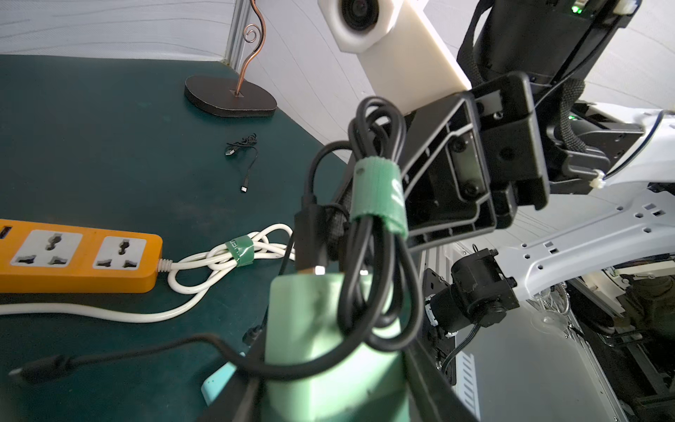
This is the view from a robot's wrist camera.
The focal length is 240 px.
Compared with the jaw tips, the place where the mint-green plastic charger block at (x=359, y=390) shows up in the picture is lower.
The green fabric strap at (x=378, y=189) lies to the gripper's right.
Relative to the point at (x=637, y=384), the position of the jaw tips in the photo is higher.
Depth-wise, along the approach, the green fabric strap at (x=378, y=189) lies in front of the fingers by 0.6 centimeters.
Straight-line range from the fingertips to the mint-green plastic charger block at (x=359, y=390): 2.6 centimeters.
